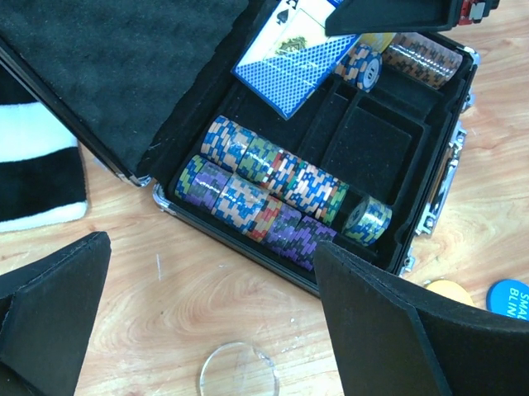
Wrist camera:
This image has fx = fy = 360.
* **the blue disc side-to-side offset from the fingertips:** Right 0.273m
* **gripper approach offset of the blue disc:** 0.063m
